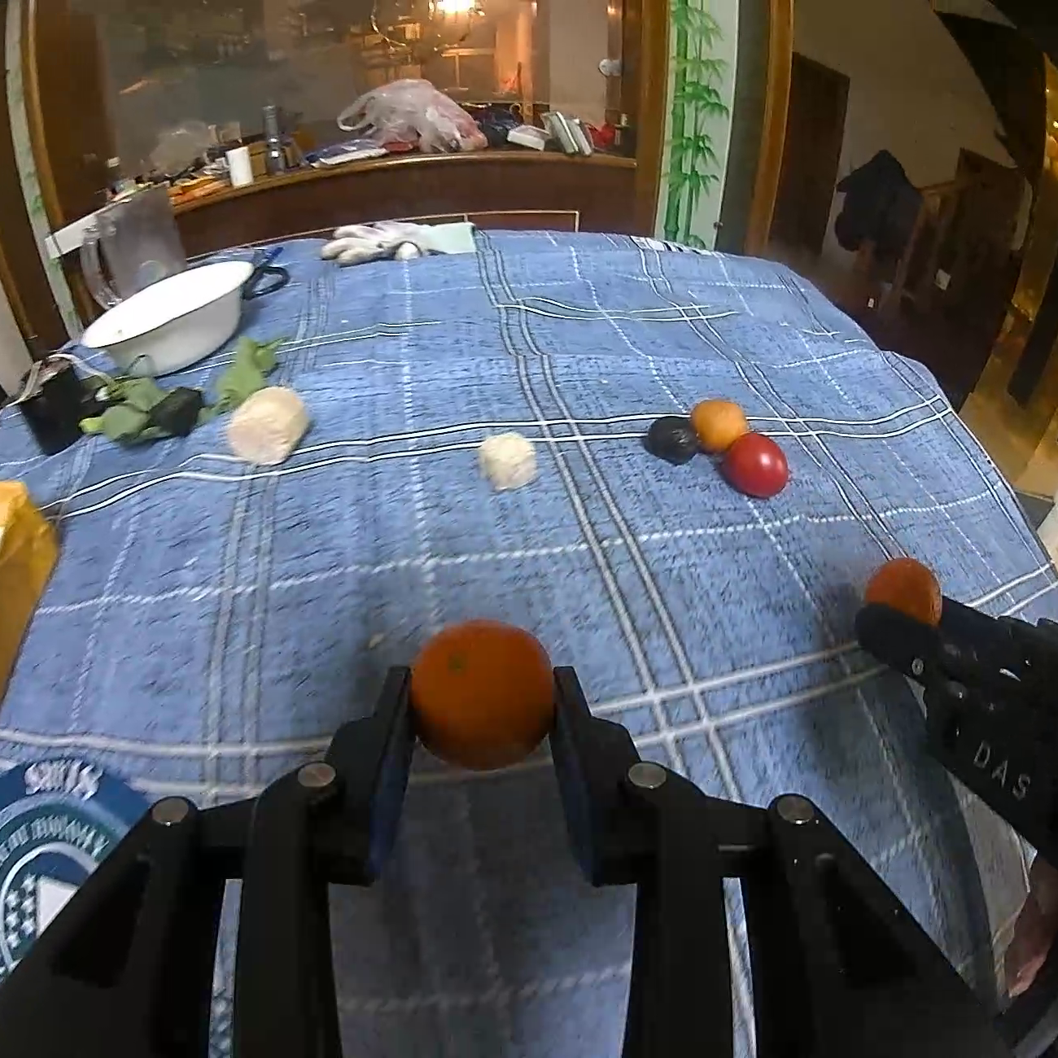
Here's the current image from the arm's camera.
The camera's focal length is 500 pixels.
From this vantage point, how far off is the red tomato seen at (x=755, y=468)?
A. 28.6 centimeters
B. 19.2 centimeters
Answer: B. 19.2 centimeters
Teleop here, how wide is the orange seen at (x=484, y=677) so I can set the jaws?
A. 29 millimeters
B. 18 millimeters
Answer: A. 29 millimeters
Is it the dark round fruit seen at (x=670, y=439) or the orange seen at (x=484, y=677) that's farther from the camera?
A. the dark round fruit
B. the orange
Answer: A. the dark round fruit
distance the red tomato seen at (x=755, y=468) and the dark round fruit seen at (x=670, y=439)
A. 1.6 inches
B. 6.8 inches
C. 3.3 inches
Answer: A. 1.6 inches
